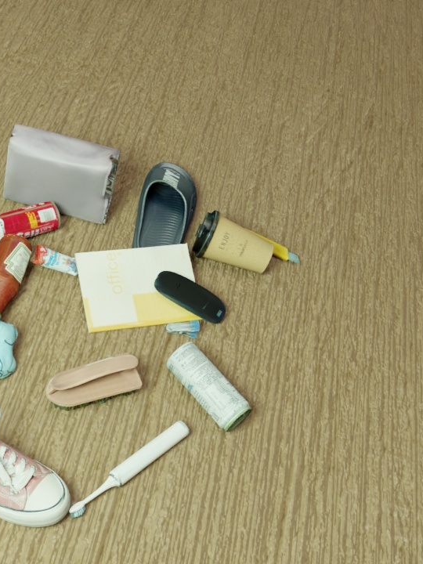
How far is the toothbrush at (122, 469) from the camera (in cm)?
104.4
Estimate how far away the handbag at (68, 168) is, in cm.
130.5
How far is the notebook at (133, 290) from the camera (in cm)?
123.9
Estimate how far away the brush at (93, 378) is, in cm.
109.5
